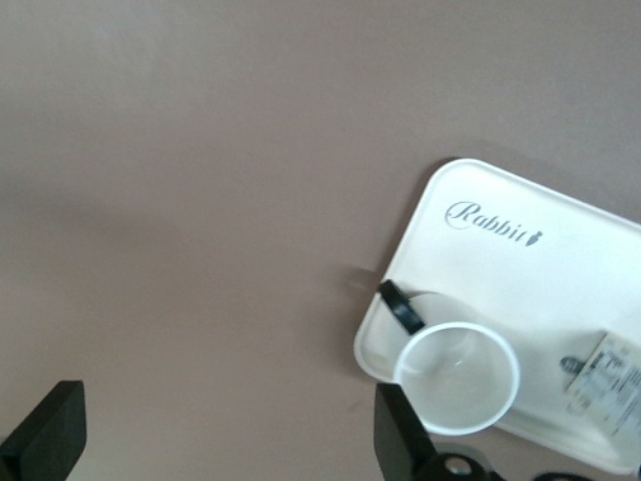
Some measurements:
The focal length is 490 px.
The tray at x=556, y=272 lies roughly 39 centimeters from the fingertips.
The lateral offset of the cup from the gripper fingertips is 20 centimeters right.
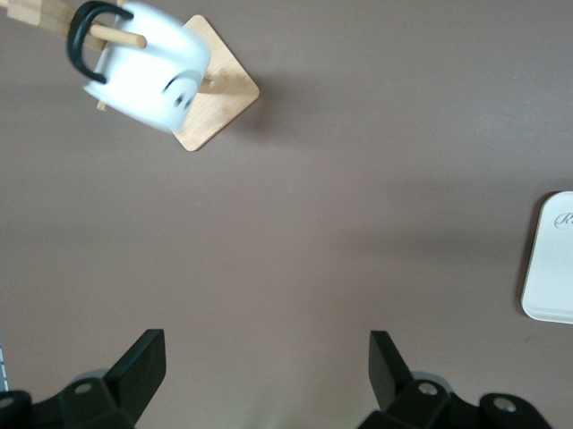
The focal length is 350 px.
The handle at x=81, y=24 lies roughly 28 centimeters from the fingertips.
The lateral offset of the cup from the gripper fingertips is 11 centimeters left.
